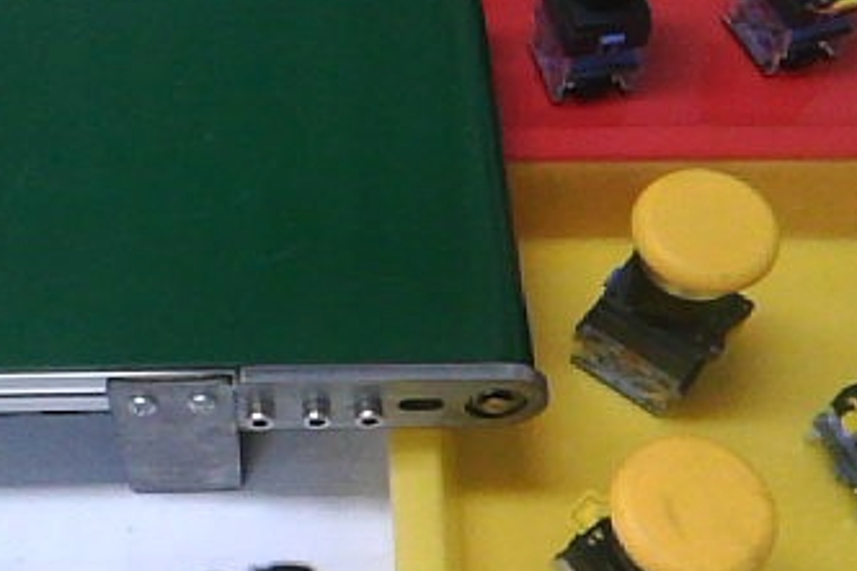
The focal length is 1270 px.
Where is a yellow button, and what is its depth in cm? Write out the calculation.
Pixel: (695, 515)
Opposite edges: (638, 567), (744, 461)
Span in the image = √((744 − 638)² + (567 − 461)²) = 150 px
Real span ≈ 3.7 cm
Depth = focal length × real span / span in the image = 1270 × 3.7 / 150 = 31.3 cm
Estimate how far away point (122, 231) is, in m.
0.349
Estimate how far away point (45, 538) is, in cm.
37.9
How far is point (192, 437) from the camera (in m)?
0.351
